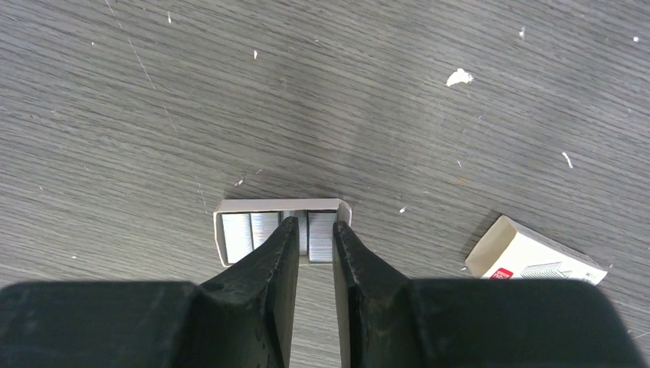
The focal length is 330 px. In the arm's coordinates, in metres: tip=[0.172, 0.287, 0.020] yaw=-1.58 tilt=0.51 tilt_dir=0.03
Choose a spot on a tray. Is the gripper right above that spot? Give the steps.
Tray: at (276, 205)
Spot straight below the gripper: (314, 222)
Gap right in the image: about -0.018 m
Gap up in the image: about 0.009 m
Image right, in the arm's axes = (cos(yaw), sin(yaw)) = (cos(-1.58), sin(-1.58)) = (-0.009, -1.000)
Image up, in the arm's axes = (-sin(yaw), cos(yaw)) = (1.000, -0.009)
Move = gap right * image right + gap up * image up = -0.018 * (-0.009, -1.000) + 0.009 * (1.000, -0.009) = (0.009, 0.018) m
Goal = tip + move = (0.172, 0.287) + (0.009, 0.018) = (0.181, 0.305) m
Distance to move = sqrt(0.009^2 + 0.018^2) = 0.02012 m
Lined up (within 0.02 m)? 0.02012 >= 0.02, so no
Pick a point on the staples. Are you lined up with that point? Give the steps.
Staples: at (238, 234)
Spot straight below the gripper: (314, 222)
Gap right in the image: about -0.036 m
Gap up in the image: about -0.005 m
Image right, in the arm's axes = (cos(yaw), sin(yaw)) = (cos(-1.58), sin(-1.58)) = (-0.009, -1.000)
Image up, in the arm's axes = (-sin(yaw), cos(yaw)) = (1.000, -0.009)
Move = gap right * image right + gap up * image up = -0.036 * (-0.009, -1.000) + (-0.005) * (1.000, -0.009) = (-0.005, 0.036) m
Goal = tip + move = (0.172, 0.287) + (-0.005, 0.036) = (0.167, 0.323) m
Distance to move = sqrt((-0.005)^2 + 0.036^2) = 0.036 m
Lined up (within 0.02 m)? 0.036 >= 0.02, so no
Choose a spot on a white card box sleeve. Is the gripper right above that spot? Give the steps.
White card box sleeve: at (529, 257)
Spot straight below the gripper: (314, 222)
Gap right in the image: about 0.097 m
Gap up in the image: about -0.012 m
Image right, in the arm's axes = (cos(yaw), sin(yaw)) = (cos(-1.58), sin(-1.58)) = (-0.009, -1.000)
Image up, in the arm's axes = (-sin(yaw), cos(yaw)) = (1.000, -0.009)
Move = gap right * image right + gap up * image up = 0.097 * (-0.009, -1.000) + (-0.012) * (1.000, -0.009) = (-0.013, -0.097) m
Goal = tip + move = (0.172, 0.287) + (-0.013, -0.097) = (0.159, 0.190) m
Distance to move = sqrt((-0.013)^2 + (-0.097)^2) = 0.098 m
Lined up (within 0.02 m)? 0.098 >= 0.02, so no
